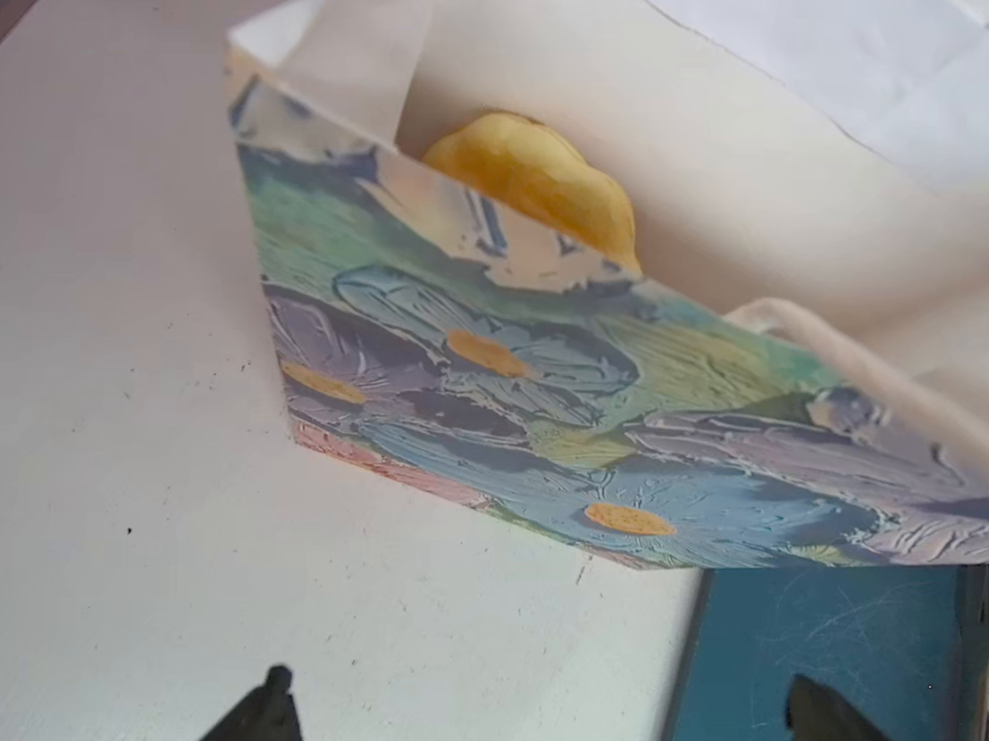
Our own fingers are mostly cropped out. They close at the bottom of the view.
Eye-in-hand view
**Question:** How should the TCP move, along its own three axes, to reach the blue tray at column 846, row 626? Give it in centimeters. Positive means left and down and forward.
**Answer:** [-20.2, 22.0, 21.9]

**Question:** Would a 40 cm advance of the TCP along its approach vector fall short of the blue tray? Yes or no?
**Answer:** no

